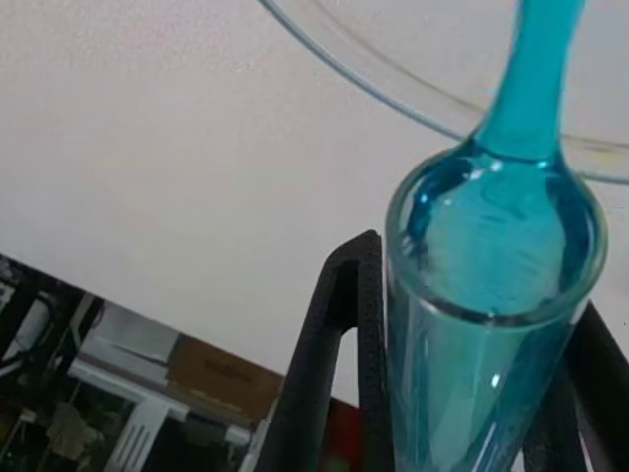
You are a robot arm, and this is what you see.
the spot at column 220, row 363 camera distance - 237.7 centimetres.
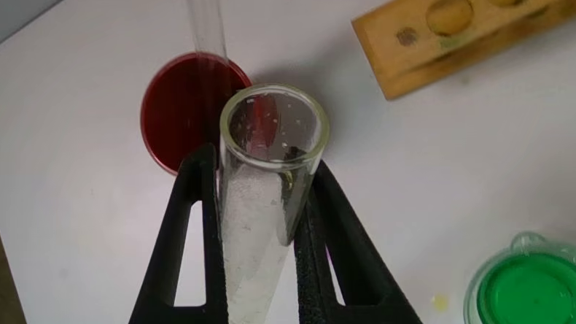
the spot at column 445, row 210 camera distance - 35.0 centimetres.
